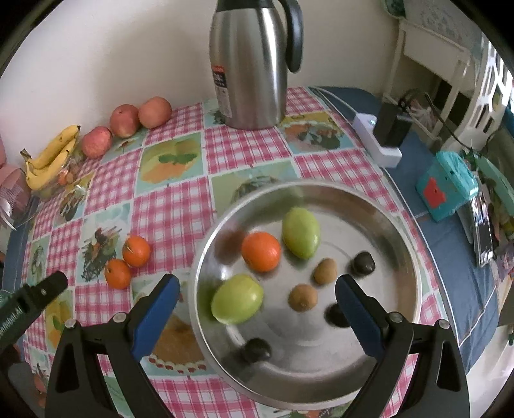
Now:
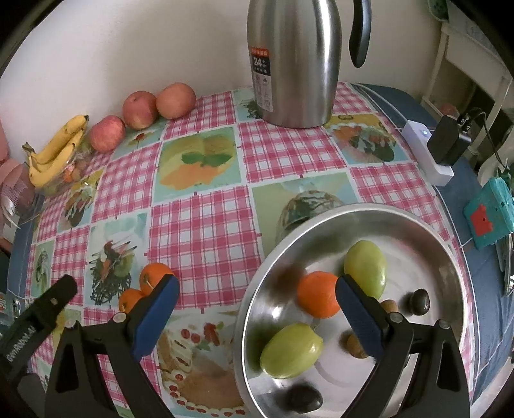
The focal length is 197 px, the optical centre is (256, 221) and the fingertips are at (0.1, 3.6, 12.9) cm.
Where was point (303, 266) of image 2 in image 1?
[248, 231]
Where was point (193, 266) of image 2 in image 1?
[164, 239]
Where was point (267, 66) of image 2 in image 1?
[223, 80]
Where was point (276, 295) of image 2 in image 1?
[226, 254]
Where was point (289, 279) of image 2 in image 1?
[237, 242]
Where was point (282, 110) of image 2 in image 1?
[241, 116]
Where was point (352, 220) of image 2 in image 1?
[288, 194]
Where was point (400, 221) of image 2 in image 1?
[333, 192]
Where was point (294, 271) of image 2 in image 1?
[241, 236]
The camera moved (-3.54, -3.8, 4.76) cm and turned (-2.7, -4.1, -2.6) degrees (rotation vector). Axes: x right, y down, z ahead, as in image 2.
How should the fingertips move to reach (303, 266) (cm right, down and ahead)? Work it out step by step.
In image 1: (248, 231)
Lens distortion: small
Without the rotation = (248, 231) rotated by (2.7, 4.1, 2.6) degrees = (262, 222)
Disparity in y = 222 − 266 = -44 px
Pixels from centre = 222 − 221 = 1 px
Depth = (focal length × move down − pixels from centre × move ahead) ÷ disparity = (197 × (-3.8) − 1 × 4.76) ÷ (-44) = (-748.6 − 4.76) ÷ (-44) = -753.36 ÷ (-44) = 17.1 cm
Right of the camera ≈ 4.2 cm
Down from the camera ≈ 4.1 cm
From the fingertips = (right, down, depth) − fingertips = (4.2, 4.1, 17.1) − (0.1, 3.6, 12.9) = (4.1, 0.5, 4.2) cm
Would closing now pinch that exact spot? no
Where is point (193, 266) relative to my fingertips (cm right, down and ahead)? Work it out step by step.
In image 1: (164, 239)
Lens distortion: small
Without the rotation = (164, 239) rotated by (2.7, 4.1, 2.6) degrees = (180, 226)
Disparity in y = 226 − 266 = -40 px
Pixels from centre = 226 − 221 = 5 px
Depth = (focal length × move down − pixels from centre × move ahead) ÷ disparity = (197 × (-3.8) − 5 × 4.76) ÷ (-40) = (-748.6 − 23.8) ÷ (-40) = -772.4 ÷ (-40) = 19.3 cm
Right of the camera ≈ -6.5 cm
Down from the camera ≈ 4.7 cm
From the fingertips = (right, down, depth) − fingertips = (-6.5, 4.7, 19.3) − (0.1, 3.6, 12.9) = (-6.6, 1.1, 6.4) cm
Would closing now pinch that exact spot? no
